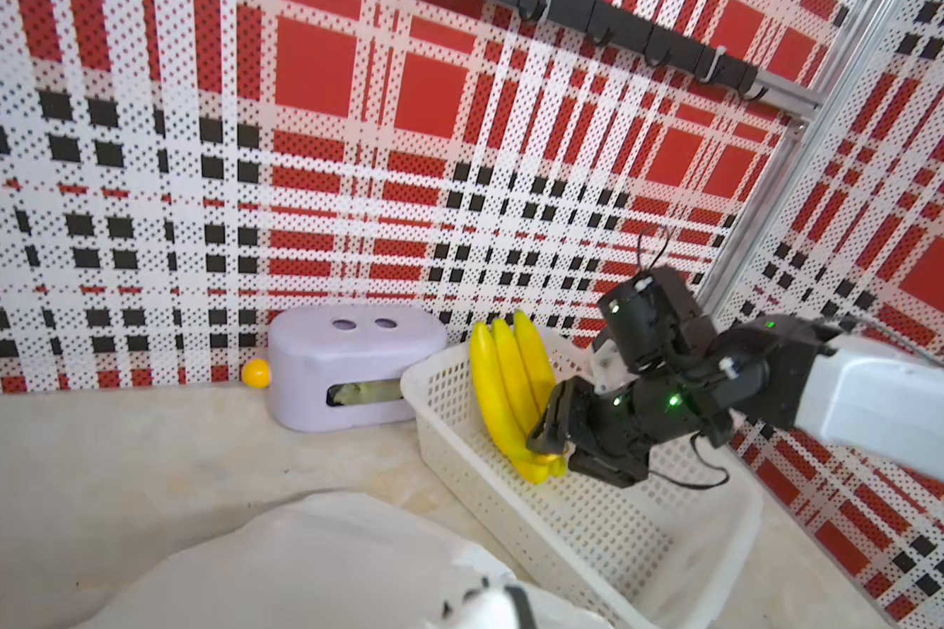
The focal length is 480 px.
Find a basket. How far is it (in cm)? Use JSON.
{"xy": [641, 551], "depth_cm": 54.5}
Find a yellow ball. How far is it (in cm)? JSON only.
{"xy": [254, 372], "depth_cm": 50.9}
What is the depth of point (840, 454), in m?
0.689
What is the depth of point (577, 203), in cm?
66.2
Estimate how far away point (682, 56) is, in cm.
53.7
